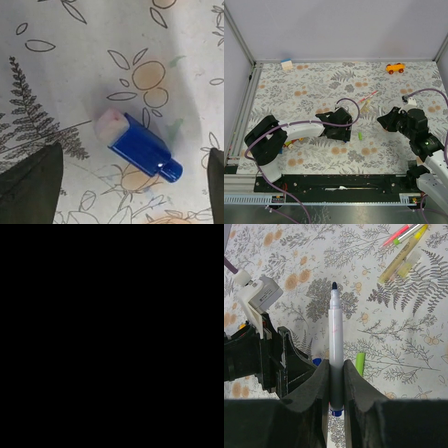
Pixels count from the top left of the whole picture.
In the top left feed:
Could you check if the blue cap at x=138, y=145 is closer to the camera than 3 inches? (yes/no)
no
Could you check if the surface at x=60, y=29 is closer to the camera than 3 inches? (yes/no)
no
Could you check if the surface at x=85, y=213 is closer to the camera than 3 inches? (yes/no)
no
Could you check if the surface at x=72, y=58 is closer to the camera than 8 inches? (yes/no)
yes
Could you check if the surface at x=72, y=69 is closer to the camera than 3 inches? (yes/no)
no
